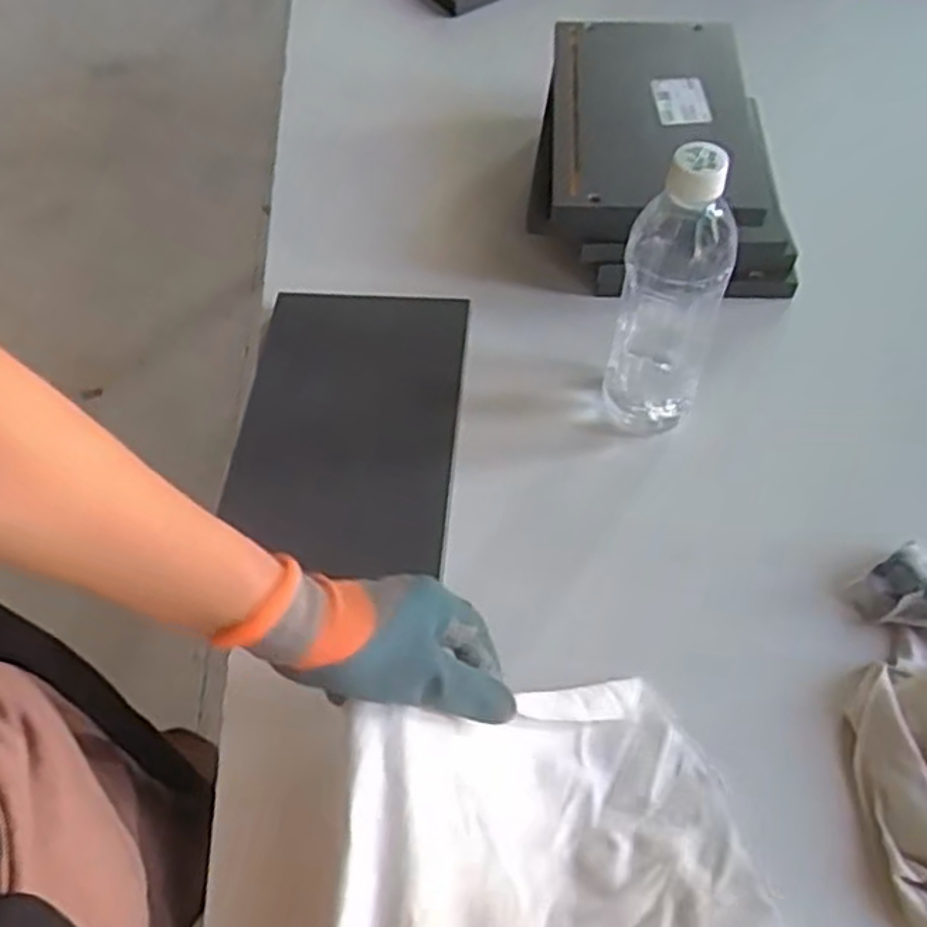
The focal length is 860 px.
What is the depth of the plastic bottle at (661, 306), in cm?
55.9
